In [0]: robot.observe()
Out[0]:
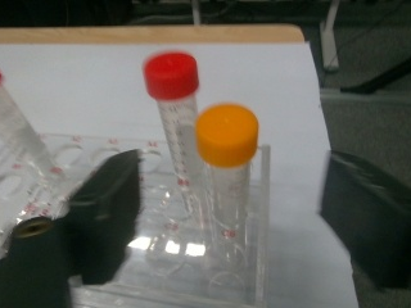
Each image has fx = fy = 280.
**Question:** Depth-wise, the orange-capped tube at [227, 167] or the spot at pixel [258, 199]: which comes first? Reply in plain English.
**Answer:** The orange-capped tube at [227, 167].

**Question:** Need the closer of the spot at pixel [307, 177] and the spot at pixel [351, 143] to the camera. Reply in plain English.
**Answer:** The closer one is the spot at pixel [307, 177].

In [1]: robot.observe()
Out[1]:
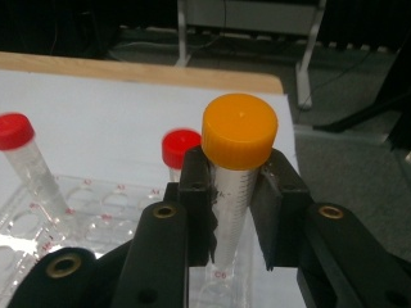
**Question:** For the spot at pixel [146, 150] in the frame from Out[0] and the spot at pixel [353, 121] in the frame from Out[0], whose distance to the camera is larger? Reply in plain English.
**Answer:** The spot at pixel [353, 121] in the frame from Out[0] lies farther out.

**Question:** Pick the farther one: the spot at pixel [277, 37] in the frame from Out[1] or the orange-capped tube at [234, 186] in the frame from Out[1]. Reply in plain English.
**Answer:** The spot at pixel [277, 37] in the frame from Out[1] is further.

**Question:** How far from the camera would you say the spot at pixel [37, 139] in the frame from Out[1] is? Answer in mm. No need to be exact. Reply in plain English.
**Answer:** 325 millimeters, roughly.

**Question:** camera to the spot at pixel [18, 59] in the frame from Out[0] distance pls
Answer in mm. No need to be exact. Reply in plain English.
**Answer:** I'd say 389 millimeters.

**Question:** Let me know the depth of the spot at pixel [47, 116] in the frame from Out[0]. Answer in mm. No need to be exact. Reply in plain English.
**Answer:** 298 millimeters.

